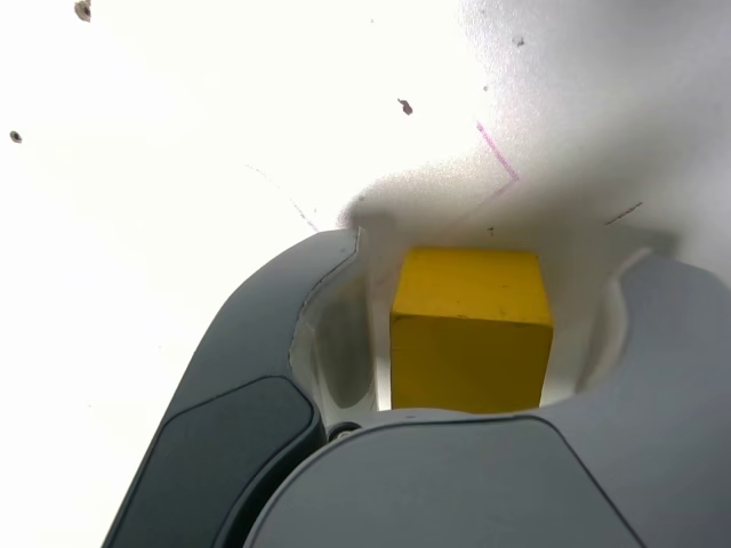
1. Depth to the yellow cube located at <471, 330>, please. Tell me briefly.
It's about 11 cm away.
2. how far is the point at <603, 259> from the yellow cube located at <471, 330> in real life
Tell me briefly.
It comes to 6 cm.
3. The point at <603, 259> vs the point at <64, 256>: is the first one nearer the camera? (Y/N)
Y
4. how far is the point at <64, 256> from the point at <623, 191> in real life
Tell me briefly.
Roughly 21 cm in a straight line.
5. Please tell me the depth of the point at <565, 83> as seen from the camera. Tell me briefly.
11 cm.
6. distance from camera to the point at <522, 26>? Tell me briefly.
Its depth is about 11 cm.
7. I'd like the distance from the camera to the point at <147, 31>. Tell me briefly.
I'd estimate 13 cm.
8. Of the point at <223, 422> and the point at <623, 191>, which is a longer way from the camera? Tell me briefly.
The point at <623, 191> is the more distant one.
